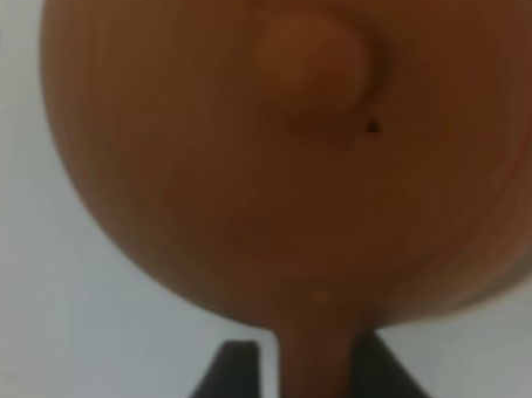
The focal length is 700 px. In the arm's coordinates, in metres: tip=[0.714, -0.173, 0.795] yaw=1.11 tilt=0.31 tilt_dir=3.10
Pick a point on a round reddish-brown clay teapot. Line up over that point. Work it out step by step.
Round reddish-brown clay teapot: pixel (324, 112)
Going straight down, the gripper lands at: (312, 303)
Offset right in the image ≈ 0.003 m
Offset up in the image ≈ 0.044 m
Image right, in the arm's axes = (cos(yaw), sin(yaw)) = (cos(1.11), sin(1.11)) = (0.445, 0.896)
Image up, in the arm's axes = (-sin(yaw), cos(yaw)) = (-0.896, 0.445)
Move = offset right × image right + offset up × image up = 0.003 × (0.445, 0.896) + 0.044 × (-0.896, 0.445) = (-0.038, 0.022) m
Goal = tip + move = (0.714, -0.173) + (-0.038, 0.022) = (0.676, -0.151) m
Distance to move = √((-0.038)² + 0.022²) = 0.044 m
Lined up already (within 0.02 m)? 0.044 ≥ 0.02, so no
